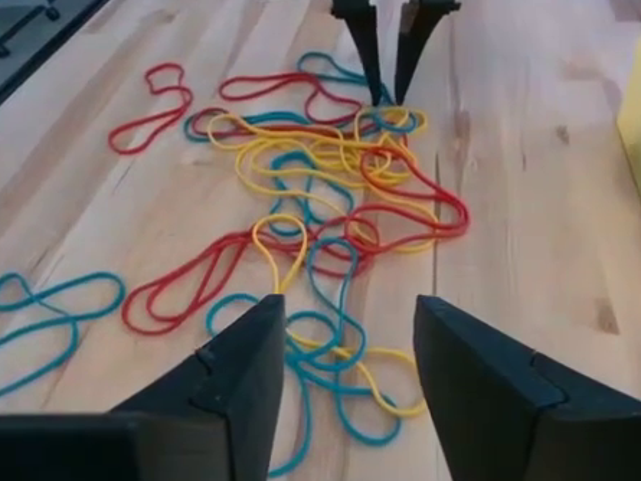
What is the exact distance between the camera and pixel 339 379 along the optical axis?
22.1 cm

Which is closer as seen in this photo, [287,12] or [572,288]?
[572,288]

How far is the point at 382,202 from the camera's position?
290 mm

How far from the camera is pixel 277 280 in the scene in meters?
0.26

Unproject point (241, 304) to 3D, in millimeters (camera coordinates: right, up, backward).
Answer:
(-42, -34, -251)

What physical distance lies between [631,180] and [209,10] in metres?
0.42

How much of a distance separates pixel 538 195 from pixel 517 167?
0.03 m

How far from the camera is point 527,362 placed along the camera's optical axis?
0.07 meters

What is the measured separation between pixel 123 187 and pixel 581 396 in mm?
308

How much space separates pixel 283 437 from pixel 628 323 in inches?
6.87

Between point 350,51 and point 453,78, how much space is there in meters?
0.10

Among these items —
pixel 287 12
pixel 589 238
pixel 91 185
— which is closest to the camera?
pixel 589 238

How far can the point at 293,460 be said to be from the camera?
19.9 centimetres

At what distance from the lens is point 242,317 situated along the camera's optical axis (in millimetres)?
93

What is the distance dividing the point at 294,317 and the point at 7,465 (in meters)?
0.21

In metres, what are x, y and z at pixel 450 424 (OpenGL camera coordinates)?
(0.024, -0.034, -0.086)

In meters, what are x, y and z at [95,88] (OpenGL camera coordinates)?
(-0.194, 0.131, -0.400)

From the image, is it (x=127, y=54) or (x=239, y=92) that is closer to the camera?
(x=239, y=92)

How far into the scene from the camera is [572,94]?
34.9 cm

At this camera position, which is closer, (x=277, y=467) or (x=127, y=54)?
(x=277, y=467)

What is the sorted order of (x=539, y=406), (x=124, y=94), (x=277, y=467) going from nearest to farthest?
(x=539, y=406)
(x=277, y=467)
(x=124, y=94)

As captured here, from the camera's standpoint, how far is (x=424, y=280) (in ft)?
0.83

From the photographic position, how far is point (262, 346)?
7.9 cm
